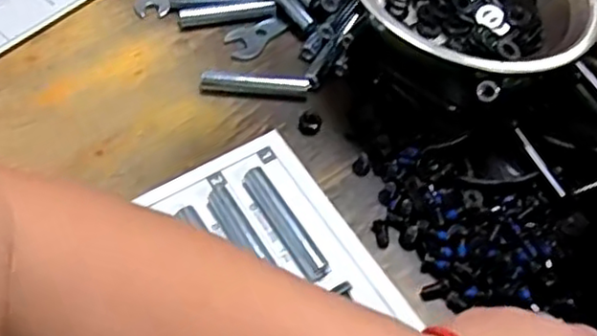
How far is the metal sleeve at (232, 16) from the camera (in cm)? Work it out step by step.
Edges: (177, 20), (276, 7)
True size ≈ 9.0 cm
Size in the image = √((276 - 177)² + (20 - 7)²) = 100 px
Focal length ≈ 650 px
Distance from the camera = focal length · true size / size in the image = 650 · 9.0 / 100 = 58.5 cm
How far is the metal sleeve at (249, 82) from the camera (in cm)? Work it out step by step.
Edges: (200, 79), (311, 86)
True size ≈ 9.2 cm
Size in the image = √((311 - 200)² + (86 - 79)²) = 111 px
Distance from the camera = focal length · true size / size in the image = 650 · 9.2 / 111 = 53.9 cm
